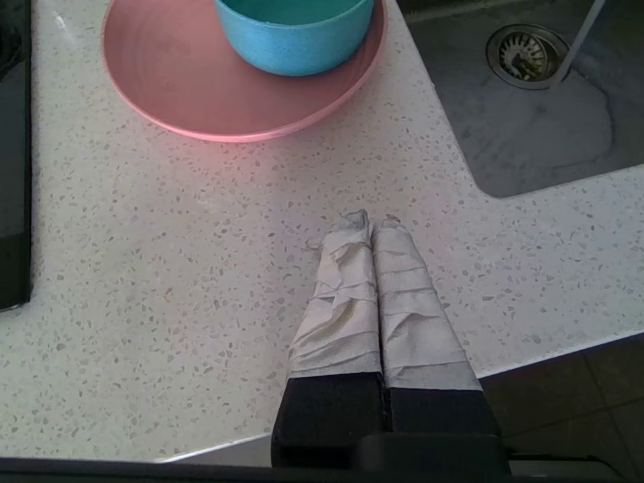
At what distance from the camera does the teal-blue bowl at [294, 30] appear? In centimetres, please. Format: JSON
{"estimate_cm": 26.4}
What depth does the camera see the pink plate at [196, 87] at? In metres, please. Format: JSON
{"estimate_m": 0.314}
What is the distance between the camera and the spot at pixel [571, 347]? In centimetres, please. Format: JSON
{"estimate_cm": 24.5}
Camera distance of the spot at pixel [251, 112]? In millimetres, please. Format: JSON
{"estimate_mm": 305}
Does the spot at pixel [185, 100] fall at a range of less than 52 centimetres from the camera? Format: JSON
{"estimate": true}
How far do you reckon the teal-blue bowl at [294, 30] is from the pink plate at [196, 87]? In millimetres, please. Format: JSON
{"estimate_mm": 91}
